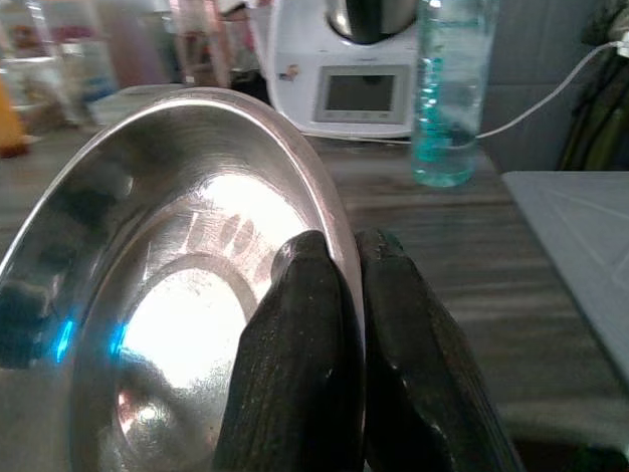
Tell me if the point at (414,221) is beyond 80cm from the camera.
no
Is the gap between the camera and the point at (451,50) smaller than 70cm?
yes
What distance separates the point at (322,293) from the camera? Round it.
7cm
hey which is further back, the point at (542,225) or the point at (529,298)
the point at (542,225)
